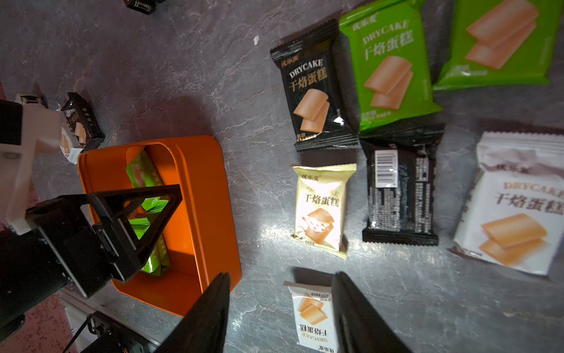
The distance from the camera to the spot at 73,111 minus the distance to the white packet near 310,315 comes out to 102 millimetres.
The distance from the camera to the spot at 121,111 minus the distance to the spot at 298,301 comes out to 80 millimetres.
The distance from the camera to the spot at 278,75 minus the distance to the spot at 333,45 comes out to 24 millimetres.
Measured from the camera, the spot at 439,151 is 145 millimetres away.
